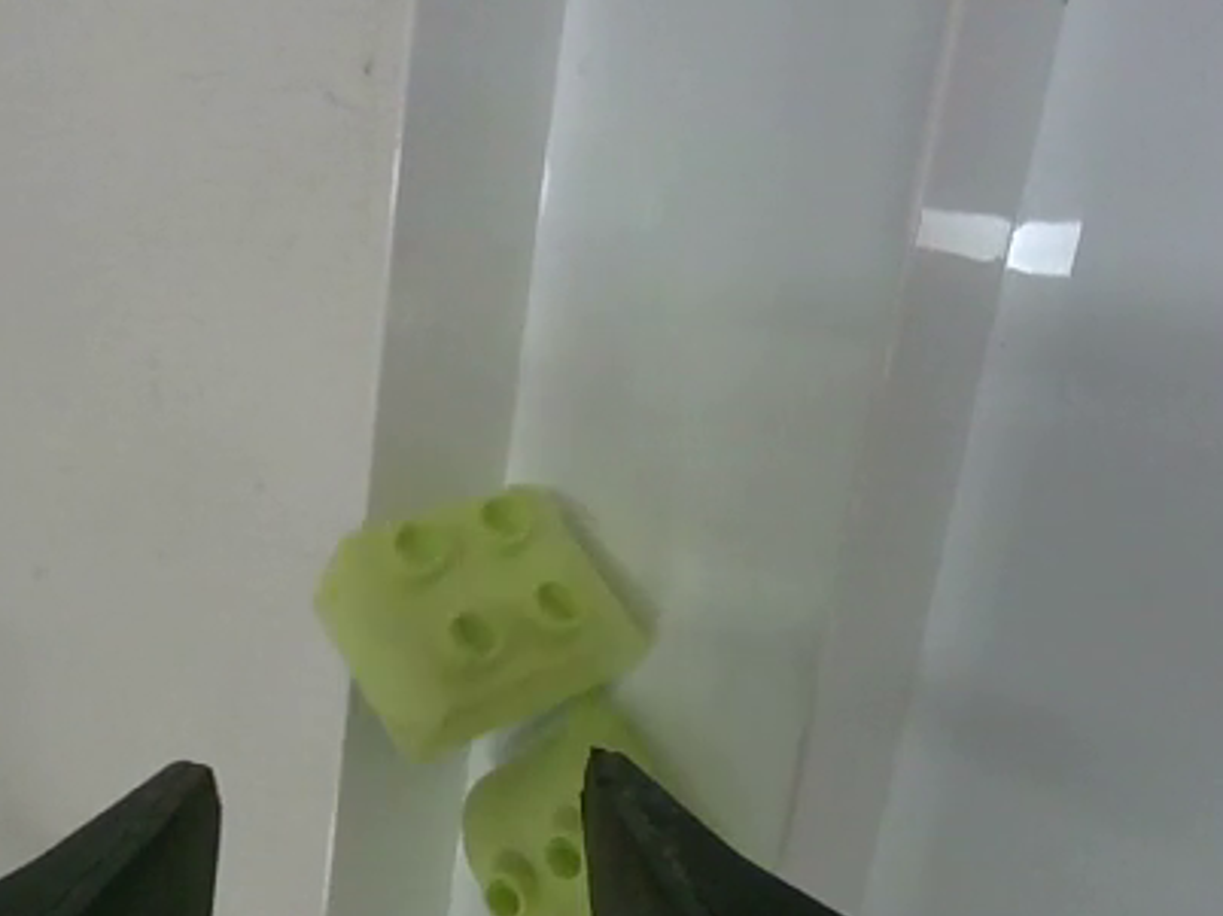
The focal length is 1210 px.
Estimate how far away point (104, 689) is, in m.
0.33
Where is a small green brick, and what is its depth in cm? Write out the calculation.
Position in the image: (473, 616)
Opposite edges: (351, 671), (585, 554)
Span in the image = √((585 − 351)² + (671 − 554)²) = 262 px
True span ≈ 4.3 cm
Distance from the camera = focal length × true span ÷ span in the image = 1210 × 4.3 ÷ 262 = 19.9 cm
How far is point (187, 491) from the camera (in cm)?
29.0
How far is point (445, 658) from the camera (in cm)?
18.4
